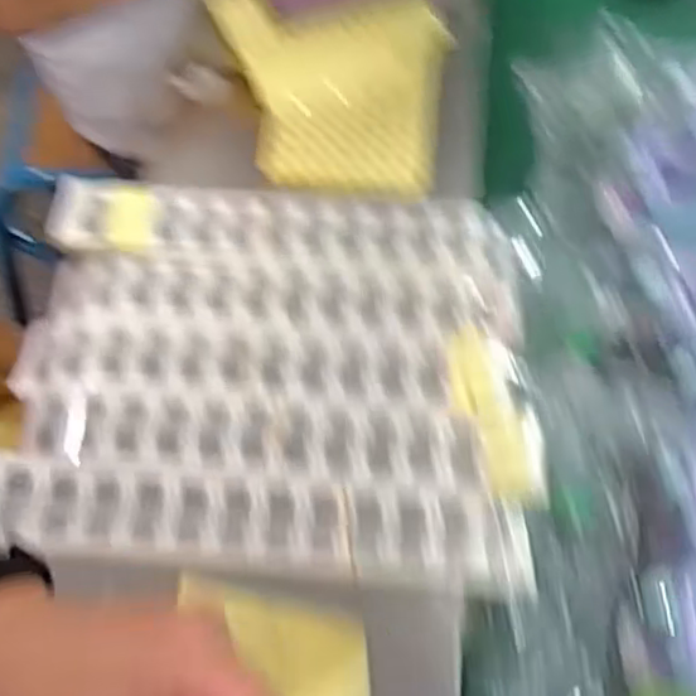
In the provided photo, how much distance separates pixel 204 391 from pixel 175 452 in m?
0.043

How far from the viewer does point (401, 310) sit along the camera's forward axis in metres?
0.546

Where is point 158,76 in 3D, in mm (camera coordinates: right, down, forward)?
(-169, -242, 734)

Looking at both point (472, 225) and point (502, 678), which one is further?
point (472, 225)

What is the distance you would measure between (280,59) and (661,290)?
338 millimetres

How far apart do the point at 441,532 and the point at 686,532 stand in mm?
132

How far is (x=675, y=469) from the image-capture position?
46.9 centimetres

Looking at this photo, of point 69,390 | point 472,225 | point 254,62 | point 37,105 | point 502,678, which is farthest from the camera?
point 37,105

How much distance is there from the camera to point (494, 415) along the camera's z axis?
507 millimetres

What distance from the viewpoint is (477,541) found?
471mm

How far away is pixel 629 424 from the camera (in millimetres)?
490

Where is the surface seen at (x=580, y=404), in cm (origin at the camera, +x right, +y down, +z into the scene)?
(14.1, 3.4, 50.3)

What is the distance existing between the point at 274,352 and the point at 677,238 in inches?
10.92

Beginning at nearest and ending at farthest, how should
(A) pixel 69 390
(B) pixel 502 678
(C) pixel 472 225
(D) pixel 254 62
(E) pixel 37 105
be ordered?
(B) pixel 502 678 → (A) pixel 69 390 → (C) pixel 472 225 → (D) pixel 254 62 → (E) pixel 37 105

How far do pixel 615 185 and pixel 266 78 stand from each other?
276 mm

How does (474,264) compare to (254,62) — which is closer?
(474,264)

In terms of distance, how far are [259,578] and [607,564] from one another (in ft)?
0.628

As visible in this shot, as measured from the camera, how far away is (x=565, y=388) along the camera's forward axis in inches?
20.03

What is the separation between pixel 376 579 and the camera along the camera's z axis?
45.9 cm

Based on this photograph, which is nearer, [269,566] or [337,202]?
[269,566]

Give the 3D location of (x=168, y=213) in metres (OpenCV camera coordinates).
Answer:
(-0.129, -0.096, 0.589)

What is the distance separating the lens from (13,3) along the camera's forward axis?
57.5 centimetres

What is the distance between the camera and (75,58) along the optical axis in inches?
28.66
